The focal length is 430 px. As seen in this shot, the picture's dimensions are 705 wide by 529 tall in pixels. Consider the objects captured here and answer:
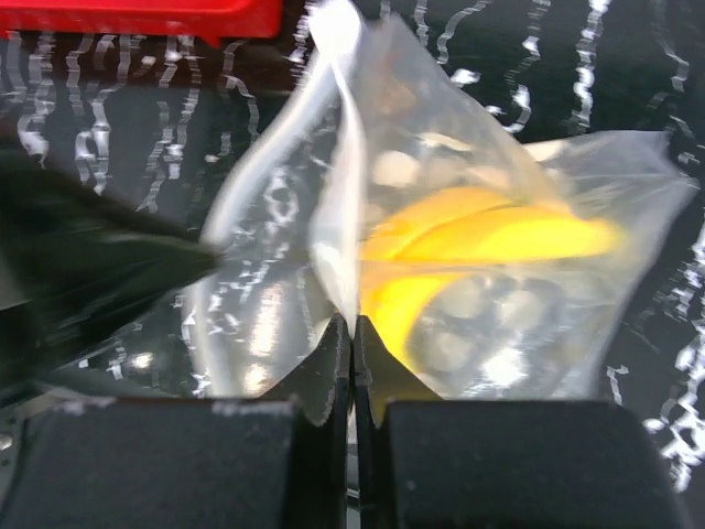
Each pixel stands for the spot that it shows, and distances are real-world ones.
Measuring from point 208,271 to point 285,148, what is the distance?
0.134m

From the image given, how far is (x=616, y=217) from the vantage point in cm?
28.1

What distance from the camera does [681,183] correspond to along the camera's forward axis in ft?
0.902

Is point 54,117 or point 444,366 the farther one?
point 54,117

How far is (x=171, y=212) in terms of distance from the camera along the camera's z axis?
337 millimetres

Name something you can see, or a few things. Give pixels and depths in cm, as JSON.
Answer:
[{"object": "zipper strip", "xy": [336, 165], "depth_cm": 31.2}, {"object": "banana", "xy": [485, 248], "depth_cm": 27.1}]

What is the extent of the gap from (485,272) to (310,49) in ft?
0.654

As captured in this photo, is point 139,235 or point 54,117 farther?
point 54,117

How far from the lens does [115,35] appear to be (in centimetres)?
33.0

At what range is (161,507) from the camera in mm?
30

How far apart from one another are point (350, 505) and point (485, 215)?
0.204 meters

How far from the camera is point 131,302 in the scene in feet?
0.618

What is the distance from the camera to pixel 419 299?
10.99 inches

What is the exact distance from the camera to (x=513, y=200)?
28.2 centimetres

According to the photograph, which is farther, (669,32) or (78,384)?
(78,384)

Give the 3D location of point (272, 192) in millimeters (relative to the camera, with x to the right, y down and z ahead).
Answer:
(-63, -57, 322)

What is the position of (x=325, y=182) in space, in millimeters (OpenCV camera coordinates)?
(-23, -63, 314)

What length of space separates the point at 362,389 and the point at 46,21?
38.4 cm
